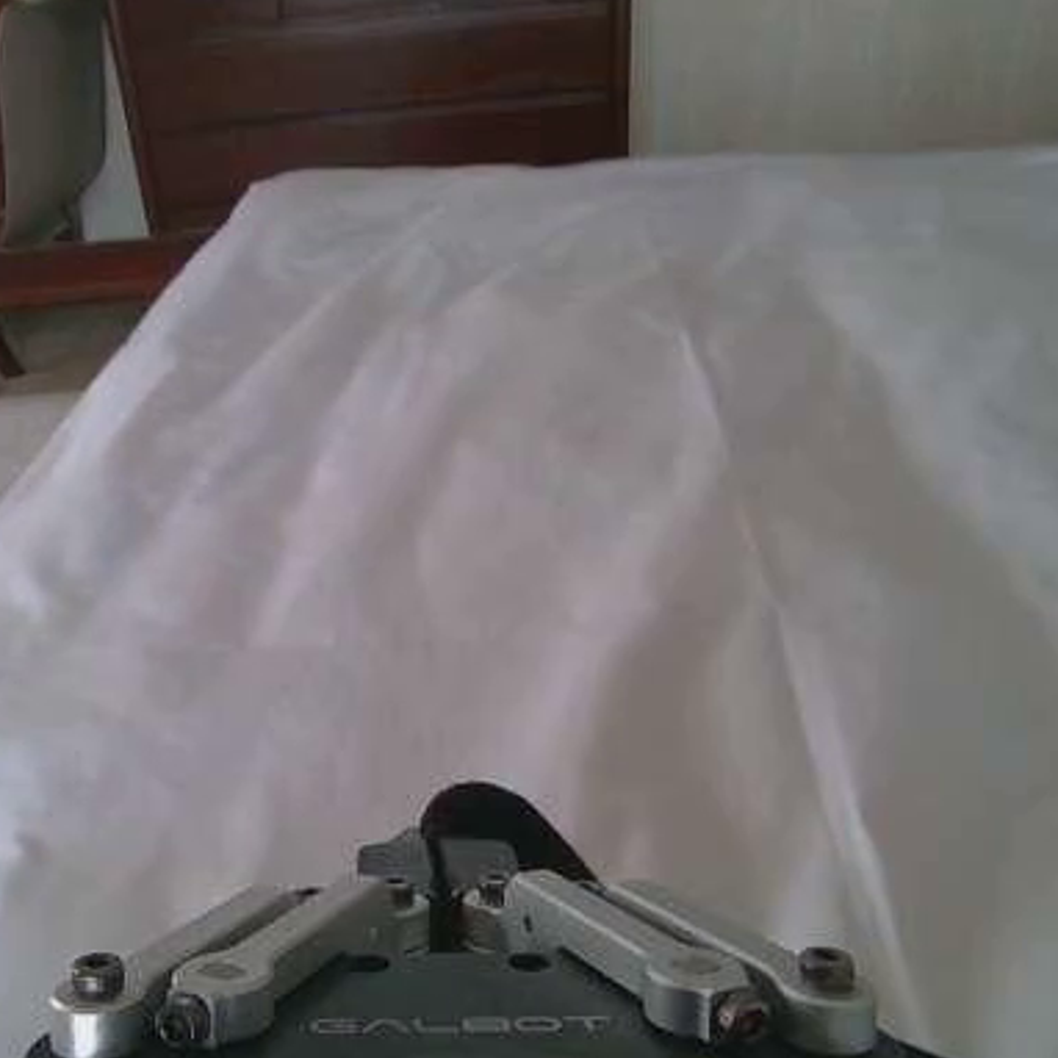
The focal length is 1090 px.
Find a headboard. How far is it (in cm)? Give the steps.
Position in the image: (272, 48)
Opposite edges: (123, 81), (627, 81)
Span in pixels = 627 - 123 = 504 px
Actual span ≈ 111.5 cm
Distance from the camera = focal length · actual span / span in pixels = 1090 · 111.5 / 504 = 241.1 cm
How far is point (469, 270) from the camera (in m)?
0.840
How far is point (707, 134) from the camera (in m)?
2.792
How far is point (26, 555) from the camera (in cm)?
56.6
